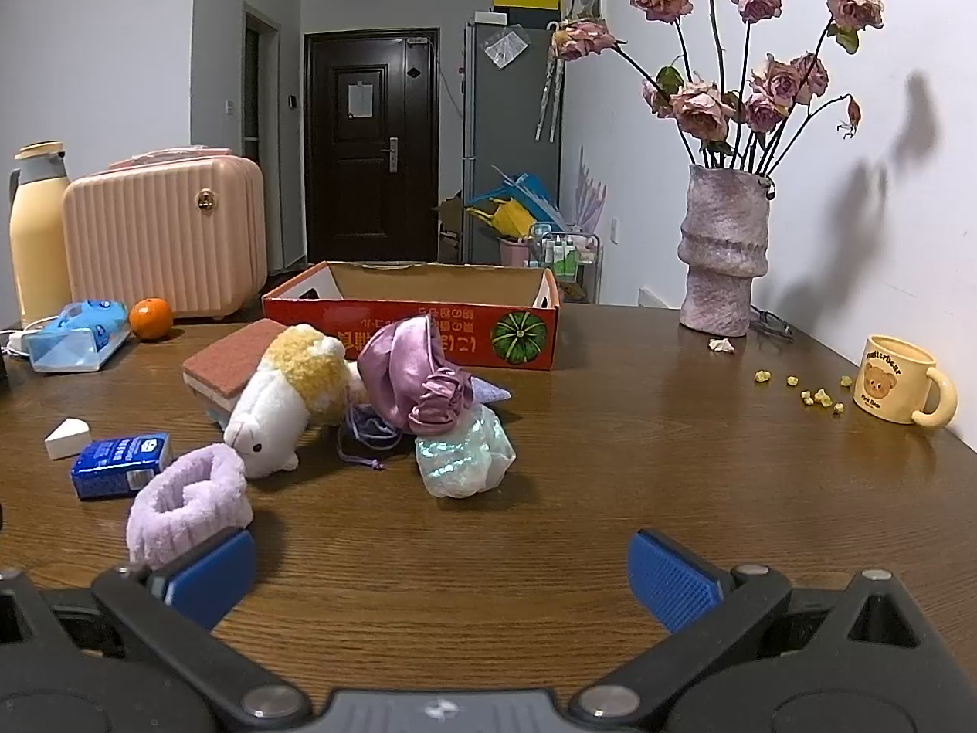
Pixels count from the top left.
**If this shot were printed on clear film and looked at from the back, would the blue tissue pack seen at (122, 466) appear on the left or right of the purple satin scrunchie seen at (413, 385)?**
right

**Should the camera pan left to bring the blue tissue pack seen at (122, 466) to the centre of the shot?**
yes

